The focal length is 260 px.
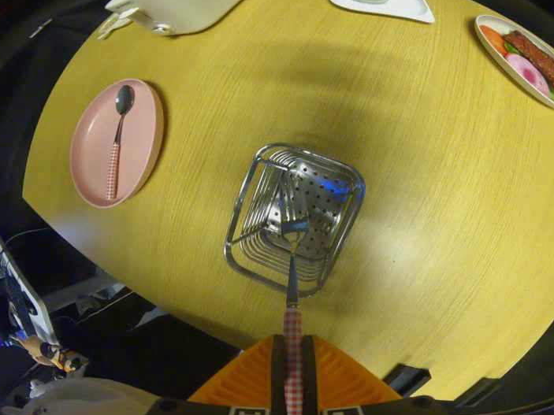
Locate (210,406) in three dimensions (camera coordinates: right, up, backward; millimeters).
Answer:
(-24, -74, -58)

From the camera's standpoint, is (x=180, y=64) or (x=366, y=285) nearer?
(x=366, y=285)

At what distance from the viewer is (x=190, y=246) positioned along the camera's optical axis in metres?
0.304

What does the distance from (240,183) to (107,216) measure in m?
0.243

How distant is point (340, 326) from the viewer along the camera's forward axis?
253mm

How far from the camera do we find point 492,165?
198mm

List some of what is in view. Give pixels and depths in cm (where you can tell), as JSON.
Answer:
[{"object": "white coaster", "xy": [408, 5]}, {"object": "wire cutlery holder", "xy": [258, 198]}, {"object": "pink plate", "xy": [140, 135], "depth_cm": 30.6}, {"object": "fork", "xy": [292, 261]}]

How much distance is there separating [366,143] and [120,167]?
326 mm

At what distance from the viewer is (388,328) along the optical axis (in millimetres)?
237

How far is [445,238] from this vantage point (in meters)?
0.217

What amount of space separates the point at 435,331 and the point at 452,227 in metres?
0.140

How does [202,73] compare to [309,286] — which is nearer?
[309,286]

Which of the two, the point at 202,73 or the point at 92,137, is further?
the point at 92,137

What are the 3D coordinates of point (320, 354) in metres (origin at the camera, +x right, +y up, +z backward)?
(0.020, -0.082, -0.105)

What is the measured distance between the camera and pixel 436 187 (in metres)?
0.218

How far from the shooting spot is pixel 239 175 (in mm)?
279

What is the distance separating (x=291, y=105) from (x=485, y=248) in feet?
0.880

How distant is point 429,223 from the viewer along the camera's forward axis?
221 millimetres
